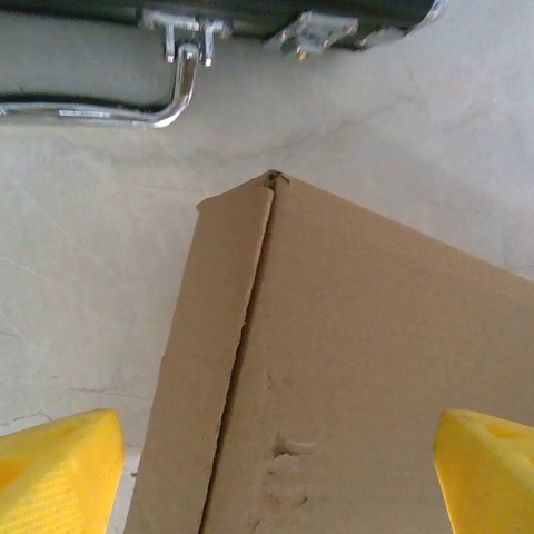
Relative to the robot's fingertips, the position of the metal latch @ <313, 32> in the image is higher.
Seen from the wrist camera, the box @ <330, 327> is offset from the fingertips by 0.017m to the right.
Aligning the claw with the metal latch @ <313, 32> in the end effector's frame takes 0.014m to the right and 0.081m up.
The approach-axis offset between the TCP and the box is 0.049m.
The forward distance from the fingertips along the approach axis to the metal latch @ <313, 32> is 0.132m.
